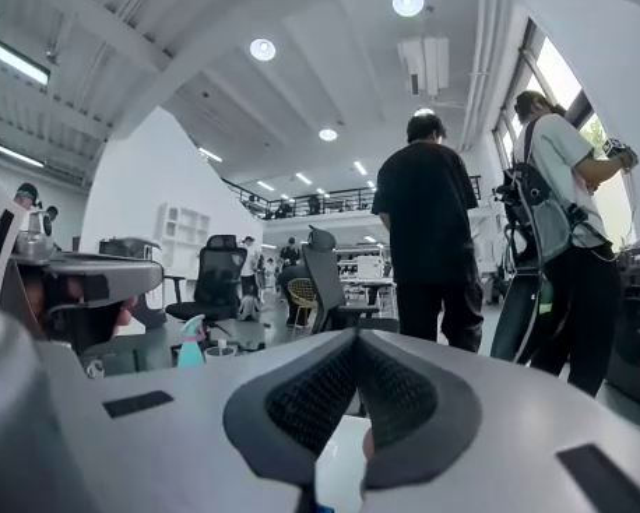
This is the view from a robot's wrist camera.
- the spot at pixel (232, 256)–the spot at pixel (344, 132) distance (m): 6.35
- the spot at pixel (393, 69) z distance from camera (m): 3.83
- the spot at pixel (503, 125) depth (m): 3.29
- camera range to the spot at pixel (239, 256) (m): 2.15
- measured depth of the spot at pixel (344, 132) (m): 6.53
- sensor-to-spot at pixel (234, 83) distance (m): 4.66
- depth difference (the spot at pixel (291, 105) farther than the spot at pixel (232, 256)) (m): 3.43
